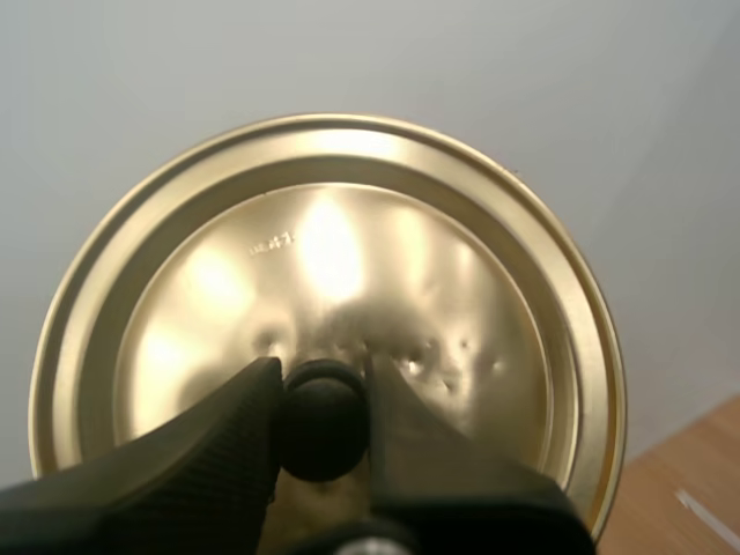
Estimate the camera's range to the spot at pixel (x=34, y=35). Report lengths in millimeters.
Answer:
approx. 264 millimeters
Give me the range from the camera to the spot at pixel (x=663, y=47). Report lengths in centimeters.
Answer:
approx. 36.5 centimeters
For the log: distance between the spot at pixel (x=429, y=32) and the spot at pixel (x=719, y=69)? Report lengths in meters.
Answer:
approx. 0.267 meters
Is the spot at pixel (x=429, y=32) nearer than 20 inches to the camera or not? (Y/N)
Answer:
Y
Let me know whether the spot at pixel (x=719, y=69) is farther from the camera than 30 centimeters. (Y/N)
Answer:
Y
